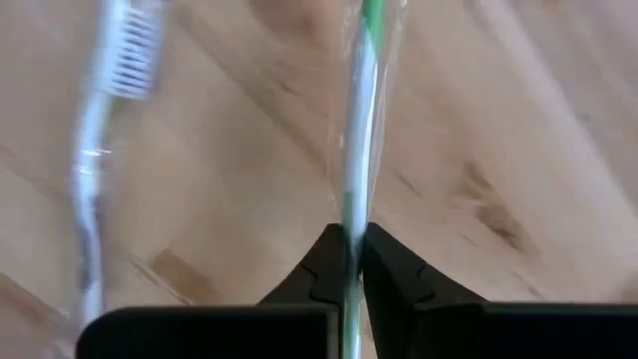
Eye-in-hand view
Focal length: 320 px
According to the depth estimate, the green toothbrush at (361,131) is 12.3 cm from the camera.
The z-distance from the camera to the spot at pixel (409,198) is 13.2 cm.
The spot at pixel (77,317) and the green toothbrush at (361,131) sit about 13.8 cm from each other.
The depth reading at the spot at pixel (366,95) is 12.0 cm.
